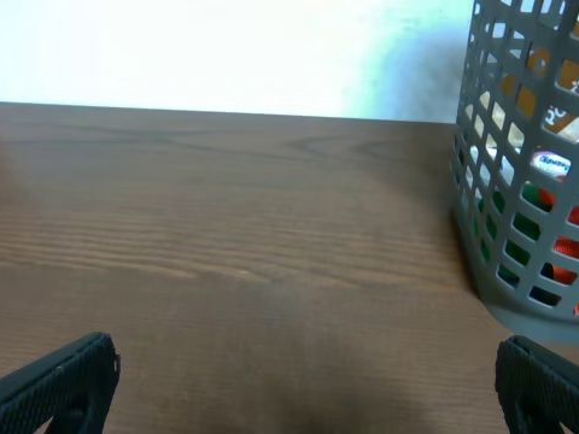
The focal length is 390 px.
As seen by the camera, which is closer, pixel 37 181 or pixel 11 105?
pixel 37 181

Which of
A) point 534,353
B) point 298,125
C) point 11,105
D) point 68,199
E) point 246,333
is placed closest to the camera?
point 534,353

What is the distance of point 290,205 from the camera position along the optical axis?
1.373ft

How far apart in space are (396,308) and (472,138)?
0.523ft

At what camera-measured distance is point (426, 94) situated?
0.574 meters

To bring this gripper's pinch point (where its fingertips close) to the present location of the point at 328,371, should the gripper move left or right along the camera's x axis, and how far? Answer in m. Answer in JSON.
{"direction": "right", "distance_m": 0.024}

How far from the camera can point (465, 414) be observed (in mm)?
239

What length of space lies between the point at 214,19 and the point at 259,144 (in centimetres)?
18.6

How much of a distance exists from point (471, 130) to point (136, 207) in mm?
334

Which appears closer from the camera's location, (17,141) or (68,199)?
(68,199)

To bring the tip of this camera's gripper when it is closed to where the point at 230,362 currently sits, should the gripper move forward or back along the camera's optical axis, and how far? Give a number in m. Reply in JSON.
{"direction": "forward", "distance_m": 0.175}

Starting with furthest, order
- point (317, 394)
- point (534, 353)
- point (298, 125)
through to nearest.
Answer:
point (298, 125), point (317, 394), point (534, 353)

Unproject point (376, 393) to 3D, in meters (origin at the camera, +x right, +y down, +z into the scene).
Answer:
(0.057, 0.115, 0.251)

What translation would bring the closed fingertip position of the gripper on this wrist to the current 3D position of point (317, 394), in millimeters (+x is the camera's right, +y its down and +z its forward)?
(15, 81, 156)

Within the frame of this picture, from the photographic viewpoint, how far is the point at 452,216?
1.328 feet

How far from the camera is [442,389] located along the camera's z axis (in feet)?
0.828

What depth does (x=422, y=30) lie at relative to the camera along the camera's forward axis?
524 mm

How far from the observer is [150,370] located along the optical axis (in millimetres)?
266

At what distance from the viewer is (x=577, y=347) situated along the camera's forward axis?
0.276 meters

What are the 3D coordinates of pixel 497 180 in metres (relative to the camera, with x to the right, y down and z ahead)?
(0.144, -0.026, 0.264)

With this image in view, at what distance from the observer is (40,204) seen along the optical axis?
16.47 inches

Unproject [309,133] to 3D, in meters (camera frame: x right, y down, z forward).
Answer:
(0.029, -0.120, 0.561)

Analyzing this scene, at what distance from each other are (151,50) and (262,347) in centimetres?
48.3

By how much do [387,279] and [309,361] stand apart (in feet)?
0.345

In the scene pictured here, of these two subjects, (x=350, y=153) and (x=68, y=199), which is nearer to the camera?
(x=68, y=199)

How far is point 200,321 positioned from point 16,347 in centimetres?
12.7

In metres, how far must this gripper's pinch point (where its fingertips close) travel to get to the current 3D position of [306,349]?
0.193
